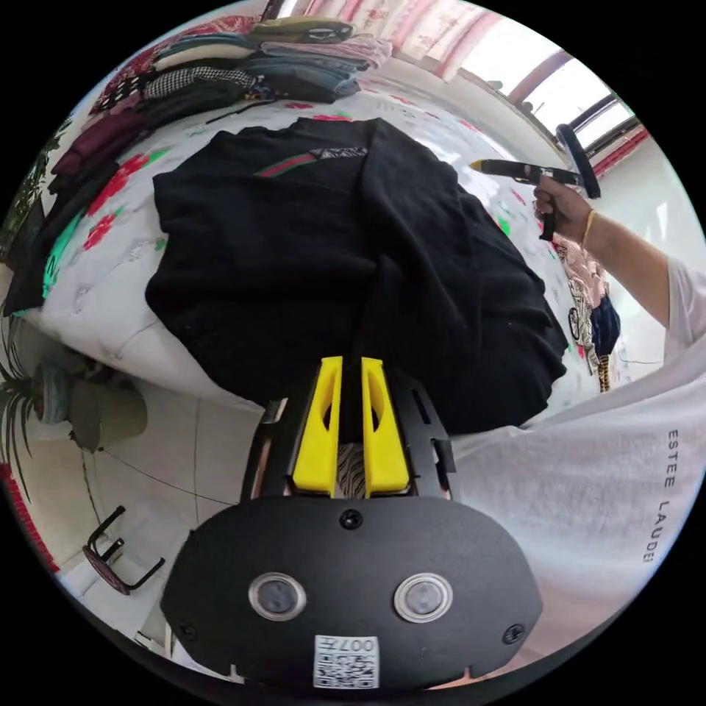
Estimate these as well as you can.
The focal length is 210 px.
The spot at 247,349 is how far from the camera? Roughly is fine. About 6 in from the camera.
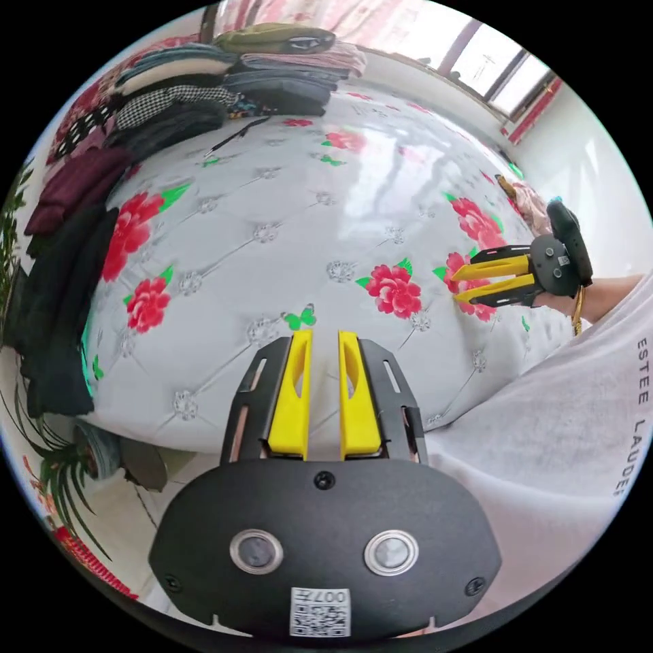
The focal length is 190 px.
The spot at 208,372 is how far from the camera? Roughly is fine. About 7 in from the camera.
